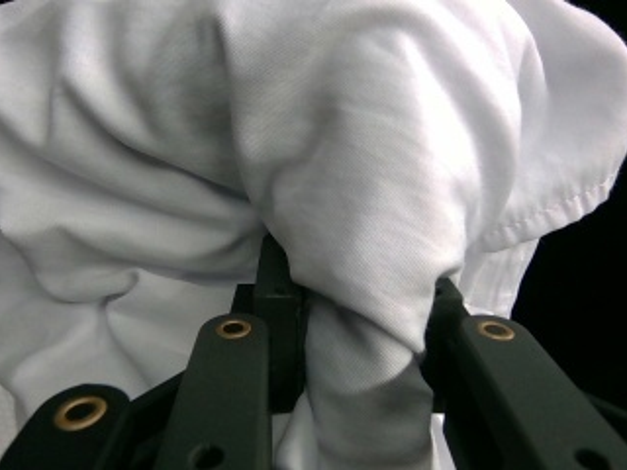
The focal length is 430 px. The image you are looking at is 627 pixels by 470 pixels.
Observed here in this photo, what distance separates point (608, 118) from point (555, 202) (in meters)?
0.028

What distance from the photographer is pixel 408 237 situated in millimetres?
79

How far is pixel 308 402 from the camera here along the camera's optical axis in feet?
0.279

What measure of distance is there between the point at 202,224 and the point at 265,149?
0.039 metres

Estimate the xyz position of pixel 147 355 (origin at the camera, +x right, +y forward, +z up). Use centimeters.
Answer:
(-5.1, 12.8, -3.7)

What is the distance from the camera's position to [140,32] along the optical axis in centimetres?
9.8

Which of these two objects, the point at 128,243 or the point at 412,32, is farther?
the point at 128,243

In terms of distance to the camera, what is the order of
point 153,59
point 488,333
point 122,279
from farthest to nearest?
point 122,279 > point 153,59 > point 488,333

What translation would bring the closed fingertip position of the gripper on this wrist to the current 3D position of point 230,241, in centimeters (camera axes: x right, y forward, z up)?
(-3.0, 0.6, 0.6)

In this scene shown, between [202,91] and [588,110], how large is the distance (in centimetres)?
11.1

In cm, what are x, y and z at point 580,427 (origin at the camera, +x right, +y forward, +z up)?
(3.3, 5.3, -2.4)

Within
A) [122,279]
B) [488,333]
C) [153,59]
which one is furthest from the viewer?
[122,279]

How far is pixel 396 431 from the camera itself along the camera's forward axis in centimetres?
8.1

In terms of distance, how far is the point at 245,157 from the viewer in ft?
0.298

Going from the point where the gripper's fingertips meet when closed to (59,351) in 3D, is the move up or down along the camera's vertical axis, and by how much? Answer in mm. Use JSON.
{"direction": "down", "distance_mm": 28}

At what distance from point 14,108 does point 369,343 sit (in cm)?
10.4

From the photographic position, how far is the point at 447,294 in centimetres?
8.3

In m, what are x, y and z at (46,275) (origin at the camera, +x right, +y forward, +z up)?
(-0.077, 0.119, -0.012)

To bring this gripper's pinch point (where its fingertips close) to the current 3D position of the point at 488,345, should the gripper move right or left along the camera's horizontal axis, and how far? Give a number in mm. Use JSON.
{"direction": "right", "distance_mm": 22}

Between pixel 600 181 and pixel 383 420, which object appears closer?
pixel 383 420

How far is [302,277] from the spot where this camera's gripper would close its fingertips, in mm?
30

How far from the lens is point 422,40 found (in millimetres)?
84

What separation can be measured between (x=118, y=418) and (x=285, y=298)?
0.114ft

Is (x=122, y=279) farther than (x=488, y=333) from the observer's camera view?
Yes

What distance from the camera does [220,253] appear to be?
0.122 metres

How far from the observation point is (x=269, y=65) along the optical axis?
8.9 cm
